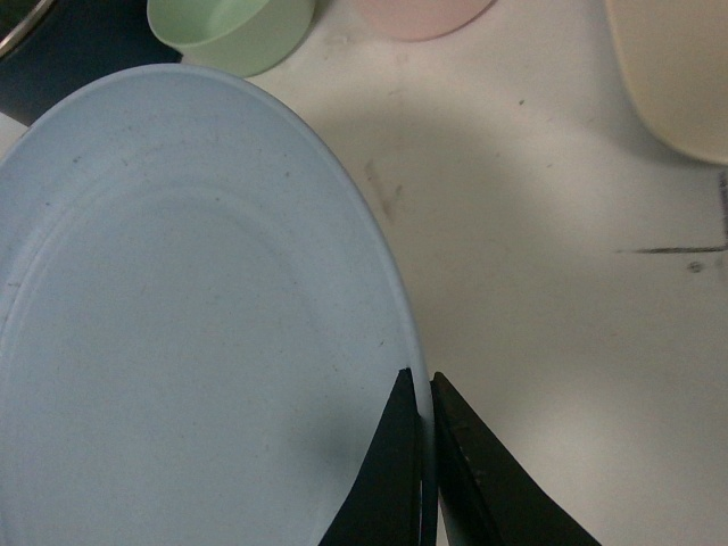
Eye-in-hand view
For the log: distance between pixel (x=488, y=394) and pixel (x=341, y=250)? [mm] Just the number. 112
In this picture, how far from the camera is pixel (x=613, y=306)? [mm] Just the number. 185
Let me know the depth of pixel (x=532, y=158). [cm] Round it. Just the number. 22
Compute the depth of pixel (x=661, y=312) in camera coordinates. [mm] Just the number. 178
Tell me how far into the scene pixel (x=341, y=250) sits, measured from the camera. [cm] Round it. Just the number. 12
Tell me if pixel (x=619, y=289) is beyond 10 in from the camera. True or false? false
